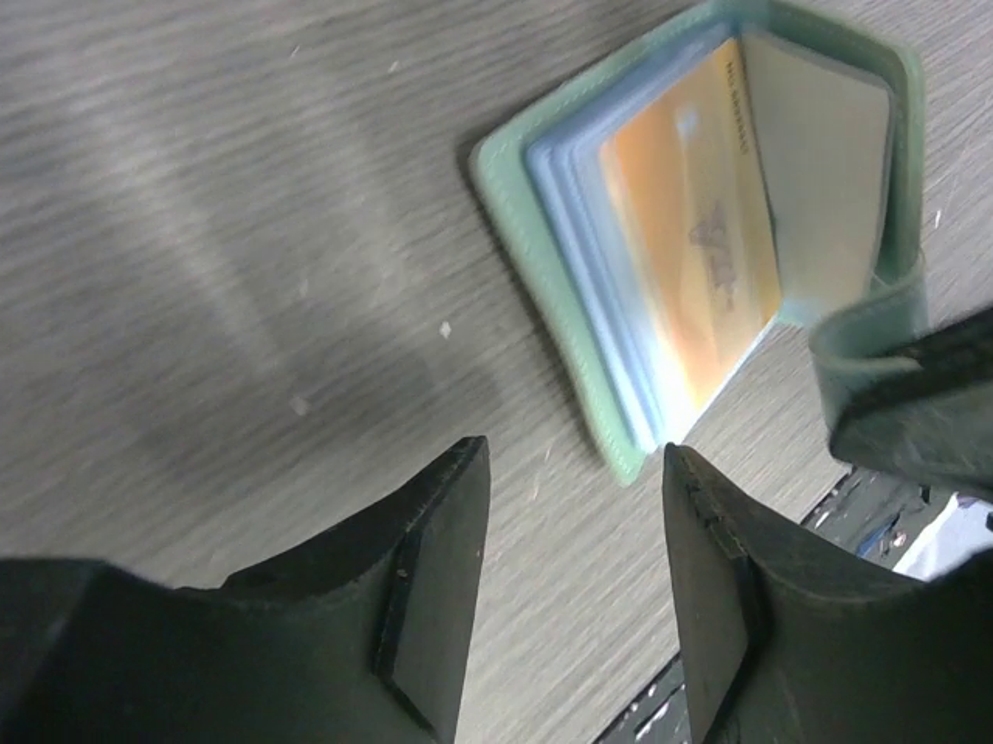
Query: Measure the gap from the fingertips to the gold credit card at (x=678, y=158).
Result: 3.1 inches
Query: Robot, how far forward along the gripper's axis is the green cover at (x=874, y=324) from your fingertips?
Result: 0.4 inches
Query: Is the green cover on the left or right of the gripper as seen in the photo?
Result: Right
